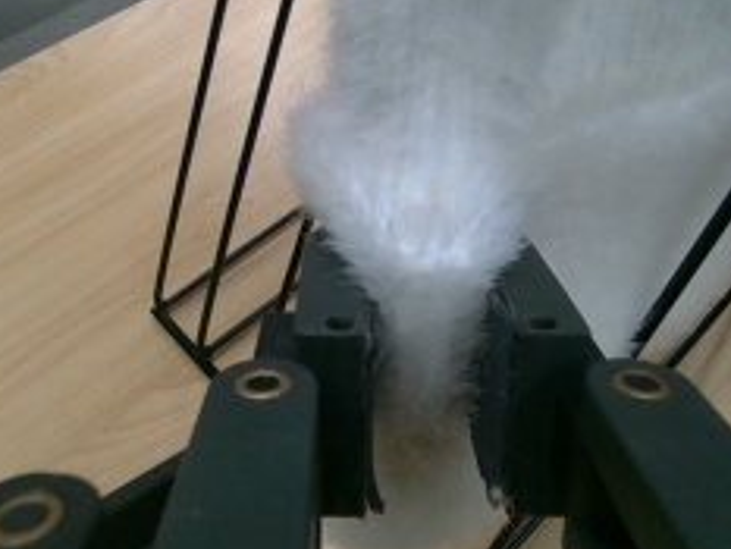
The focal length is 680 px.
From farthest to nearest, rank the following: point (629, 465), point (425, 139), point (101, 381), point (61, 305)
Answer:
point (61, 305) > point (101, 381) > point (425, 139) > point (629, 465)

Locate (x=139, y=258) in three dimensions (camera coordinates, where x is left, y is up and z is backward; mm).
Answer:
(100, 7, -296)

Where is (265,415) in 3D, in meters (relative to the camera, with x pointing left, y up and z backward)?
(0.010, -0.013, -0.066)

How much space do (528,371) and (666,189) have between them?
0.056 metres

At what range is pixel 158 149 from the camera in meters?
0.338

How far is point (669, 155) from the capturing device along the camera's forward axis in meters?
0.107

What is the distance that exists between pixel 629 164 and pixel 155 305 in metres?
0.214

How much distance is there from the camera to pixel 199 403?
0.256 metres

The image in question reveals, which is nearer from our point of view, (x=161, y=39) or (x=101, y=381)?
(x=101, y=381)

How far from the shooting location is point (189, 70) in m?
0.376

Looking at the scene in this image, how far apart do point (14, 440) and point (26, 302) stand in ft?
0.205

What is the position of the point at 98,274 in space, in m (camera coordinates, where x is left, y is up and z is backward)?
(0.116, 0.000, -0.292)

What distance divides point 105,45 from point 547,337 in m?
0.391

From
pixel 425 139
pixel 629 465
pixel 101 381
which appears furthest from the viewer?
pixel 101 381

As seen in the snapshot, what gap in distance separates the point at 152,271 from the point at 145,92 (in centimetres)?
12.6

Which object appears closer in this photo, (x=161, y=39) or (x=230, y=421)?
(x=230, y=421)

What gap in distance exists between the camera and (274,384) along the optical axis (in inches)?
2.77

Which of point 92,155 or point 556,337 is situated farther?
point 92,155

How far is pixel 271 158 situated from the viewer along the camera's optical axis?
0.331m

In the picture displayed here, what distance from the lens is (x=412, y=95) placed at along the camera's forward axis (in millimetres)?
85

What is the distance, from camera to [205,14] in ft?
1.342

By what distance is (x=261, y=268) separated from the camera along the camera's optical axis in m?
0.291
